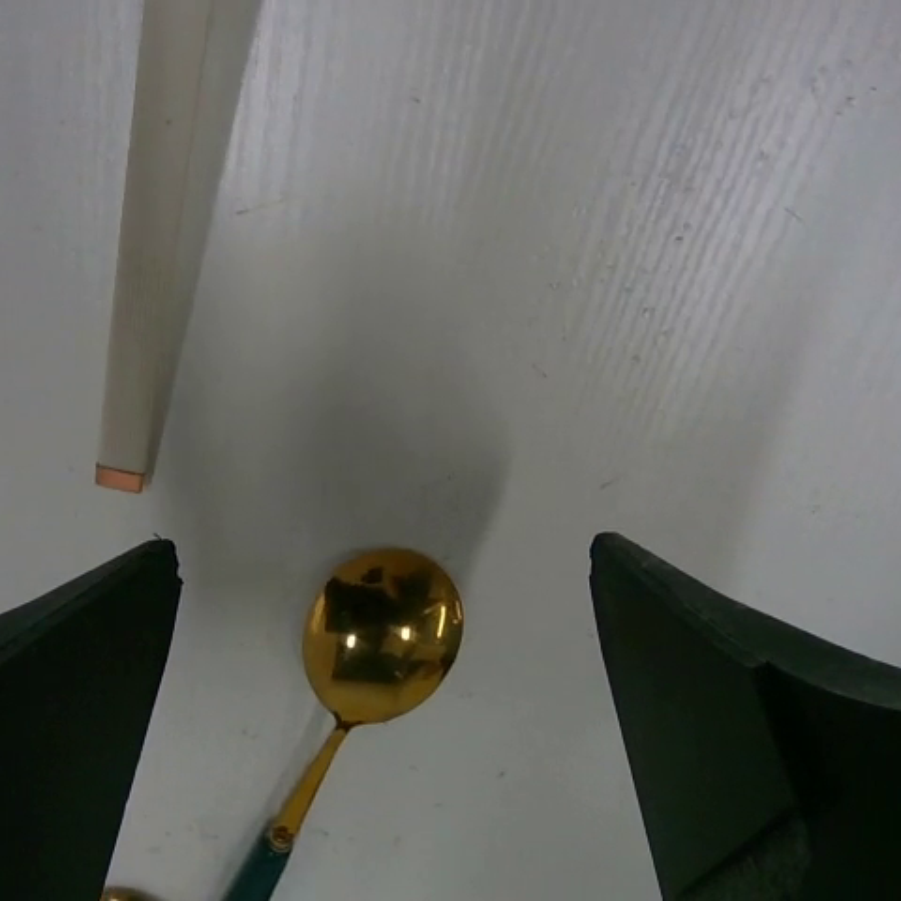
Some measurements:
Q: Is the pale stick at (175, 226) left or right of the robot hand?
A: left
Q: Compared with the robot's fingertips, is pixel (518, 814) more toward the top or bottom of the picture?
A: Bottom.
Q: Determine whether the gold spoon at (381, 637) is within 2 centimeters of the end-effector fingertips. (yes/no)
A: No.
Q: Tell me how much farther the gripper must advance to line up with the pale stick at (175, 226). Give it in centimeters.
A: 5.5
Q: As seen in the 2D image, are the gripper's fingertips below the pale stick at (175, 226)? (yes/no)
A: Yes.
